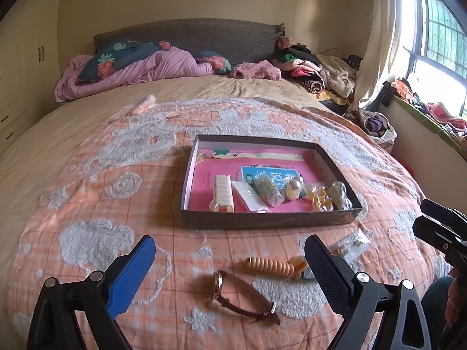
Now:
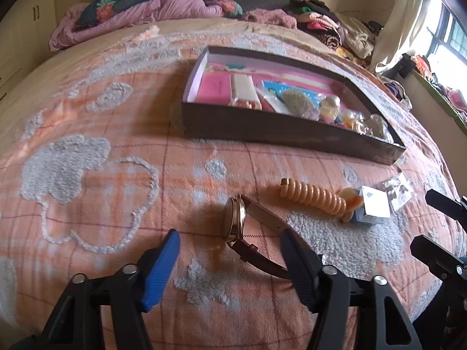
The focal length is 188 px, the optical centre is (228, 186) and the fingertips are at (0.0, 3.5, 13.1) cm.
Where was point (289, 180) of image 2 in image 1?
[252, 258]
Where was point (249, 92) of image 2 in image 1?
[226, 196]
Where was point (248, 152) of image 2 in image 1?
[227, 239]
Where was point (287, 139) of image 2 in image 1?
[255, 226]
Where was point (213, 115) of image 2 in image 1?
[201, 217]
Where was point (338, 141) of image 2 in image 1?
[294, 220]
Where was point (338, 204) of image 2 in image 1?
[287, 270]
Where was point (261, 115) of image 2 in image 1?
[233, 214]
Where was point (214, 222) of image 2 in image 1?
[206, 285]
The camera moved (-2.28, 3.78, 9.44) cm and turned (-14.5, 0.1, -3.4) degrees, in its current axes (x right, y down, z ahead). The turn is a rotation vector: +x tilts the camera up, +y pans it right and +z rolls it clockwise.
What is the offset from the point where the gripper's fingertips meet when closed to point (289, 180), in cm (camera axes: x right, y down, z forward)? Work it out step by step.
In image 1: (252, 258)
Lens distortion: small
With the camera's turn undone = (252, 258) rotated by (14.5, -0.1, 3.4) degrees = (248, 208)
Parallax in x = 248 − 289 = -41 px
Pixels from centre = 248 − 228 = 20 px
Depth = (focal length × move right − pixels from centre × move ahead) ÷ parallax = (188 × (-2.28) − 20 × 9.44) ÷ (-41) = (-428.64 − 188.8) ÷ (-41) = -617.44 ÷ (-41) = 15.1 cm
Right of the camera ≈ 5.1 cm
Down from the camera ≈ -0.6 cm
From the fingertips = (right, down, depth) − fingertips = (5.1, -0.6, 15.1) − (0.0, 3.5, 13.1) = (5.1, -4.1, 2.0) cm
Between the fingers? no
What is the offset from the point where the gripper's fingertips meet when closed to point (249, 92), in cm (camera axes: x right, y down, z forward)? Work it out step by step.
In image 1: (226, 196)
Lens distortion: too large to triangulate
Estimated depth ≈ 16.5 cm
Right of the camera ≈ 2.0 cm
Down from the camera ≈ -9.1 cm
From the fingertips = (right, down, depth) − fingertips = (2.0, -9.1, 16.5) − (0.0, 3.5, 13.1) = (2.0, -12.6, 3.4) cm
Between the fingers? no
